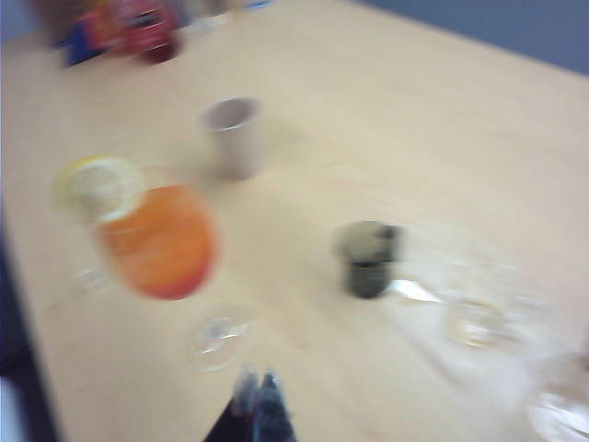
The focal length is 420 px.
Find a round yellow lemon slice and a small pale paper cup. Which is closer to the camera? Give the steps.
Round yellow lemon slice: pixel (97, 188), depth ≈ 29.9 cm
Small pale paper cup: pixel (232, 135), depth ≈ 53.0 cm
Depths: 29.9 < 53.0
Closer to the camera: round yellow lemon slice
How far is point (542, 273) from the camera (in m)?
0.422
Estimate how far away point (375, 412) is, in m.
0.357
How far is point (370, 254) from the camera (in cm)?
41.9
